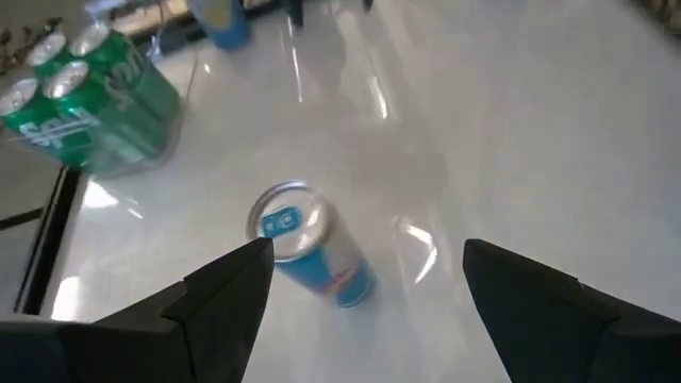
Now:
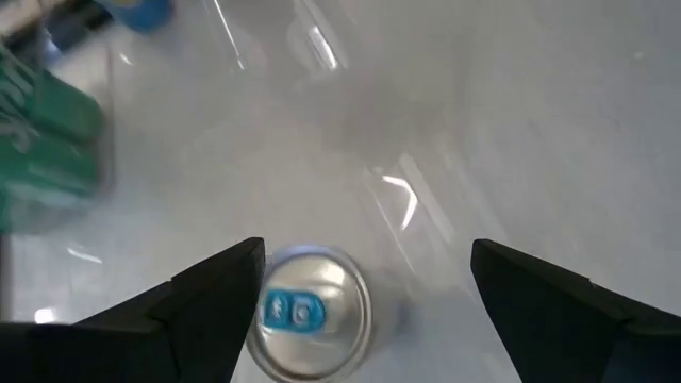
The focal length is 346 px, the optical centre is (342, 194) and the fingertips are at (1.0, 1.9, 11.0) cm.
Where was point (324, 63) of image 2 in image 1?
[375, 110]
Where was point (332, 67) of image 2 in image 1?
[382, 116]
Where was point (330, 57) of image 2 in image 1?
[382, 108]
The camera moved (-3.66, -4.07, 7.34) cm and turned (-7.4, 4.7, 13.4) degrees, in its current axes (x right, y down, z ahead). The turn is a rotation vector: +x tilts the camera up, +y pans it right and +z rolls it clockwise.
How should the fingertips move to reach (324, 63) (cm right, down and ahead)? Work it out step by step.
Same point in image 1: (375, 110)
Lens distortion: small
Corrected for the turn = (375, 110) rotated by (7.4, -4.7, -13.4) degrees = (321, 59)
Disparity in y = 59 − 63 = -4 px, too small to triangulate
Depth by eye ≈ 32.6 cm
Right of the camera ≈ -1.8 cm
Down from the camera ≈ -12.5 cm
Offset = (right, down, depth) − fingertips = (-1.8, -12.5, 32.6) − (1.0, 1.9, 11.0) = (-2.8, -14.4, 21.6) cm
Would closing now pinch that exact spot? no
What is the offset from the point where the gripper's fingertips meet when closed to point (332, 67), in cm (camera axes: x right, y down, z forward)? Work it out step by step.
Same point in image 1: (382, 116)
Lens distortion: small
Corrected for the turn = (382, 116) rotated by (7.4, -4.7, -13.4) degrees = (330, 64)
Disparity in y = 64 − 67 = -3 px, too small to triangulate
Depth by eye ≈ 32.2 cm
Right of the camera = (x − centre x) × depth ÷ focal length = (332 − 342) × 32.2 ÷ 346 = -0.9 cm
Down from the camera = (y − centre y) × depth ÷ focal length = (67 − 194) × 32.2 ÷ 346 = -11.8 cm
Offset = (right, down, depth) − fingertips = (-0.9, -11.8, 32.2) − (1.0, 1.9, 11.0) = (-1.9, -13.7, 21.2) cm
Would closing now pinch that exact spot? no
